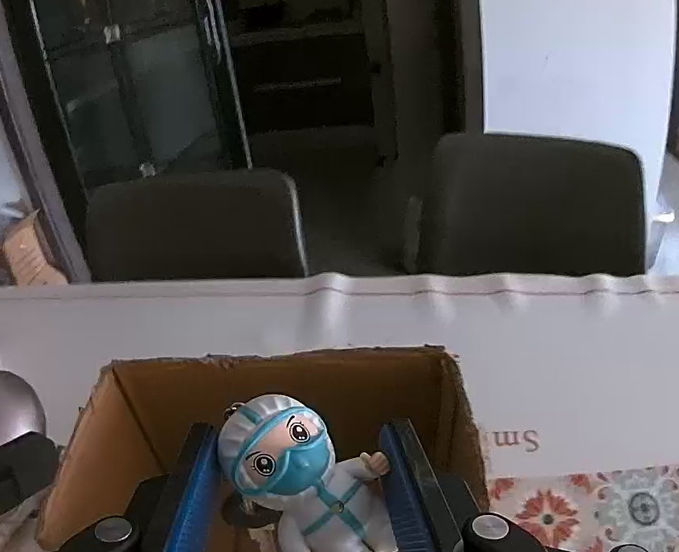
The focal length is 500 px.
(1) What depth does the camera see the little masked medic figurine at column 308, row 496 at in cm? Round it. Just the number.
Solution: 9
(2) Quick one: how much further out is the spot at column 618, row 161 than the spot at column 19, row 383 in cm? Round it. Just the number.
Solution: 54
(3) Figure out whether the spot at column 618, row 6 or the spot at column 399, row 390 is nearer the camera.
Solution: spot at column 399, row 390
(4) depth from camera for the spot at column 657, row 343
(in cm) Round it. Just the number.
Solution: 48
